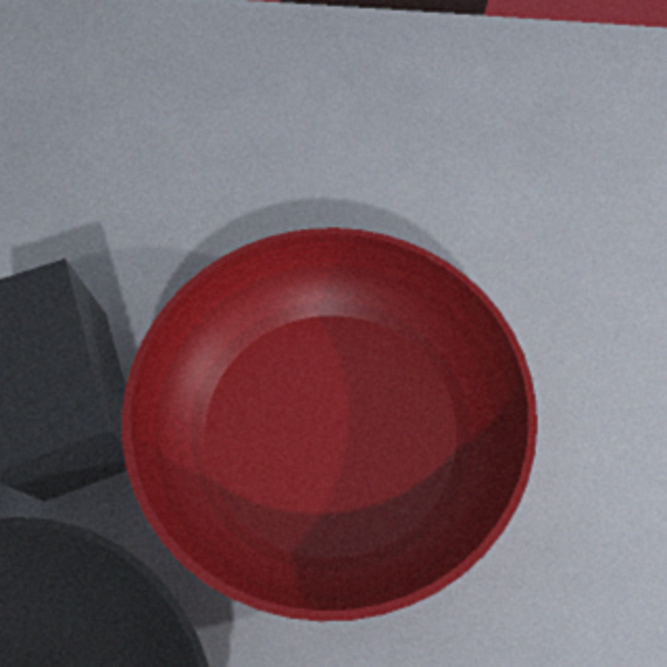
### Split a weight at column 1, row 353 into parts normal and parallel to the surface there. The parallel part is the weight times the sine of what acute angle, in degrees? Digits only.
0

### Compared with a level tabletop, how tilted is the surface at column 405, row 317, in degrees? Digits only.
41

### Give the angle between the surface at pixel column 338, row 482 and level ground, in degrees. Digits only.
0

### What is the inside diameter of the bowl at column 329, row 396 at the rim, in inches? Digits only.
6

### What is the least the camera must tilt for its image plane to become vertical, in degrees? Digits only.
63

